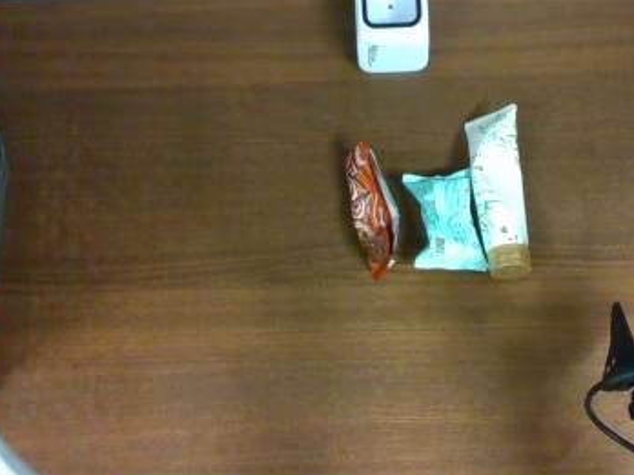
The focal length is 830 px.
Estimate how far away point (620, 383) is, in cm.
72.0
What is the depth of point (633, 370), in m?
0.704
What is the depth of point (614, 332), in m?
0.764
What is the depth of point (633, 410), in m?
0.737
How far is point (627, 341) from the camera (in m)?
0.726
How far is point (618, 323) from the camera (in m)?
0.744
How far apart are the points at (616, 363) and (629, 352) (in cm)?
1.7
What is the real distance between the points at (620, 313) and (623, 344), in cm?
3.8
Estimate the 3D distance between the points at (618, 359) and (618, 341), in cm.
2.2
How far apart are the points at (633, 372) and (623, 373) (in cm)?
0.8
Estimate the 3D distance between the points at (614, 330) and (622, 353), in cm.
5.1
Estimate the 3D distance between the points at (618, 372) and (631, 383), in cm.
2.6
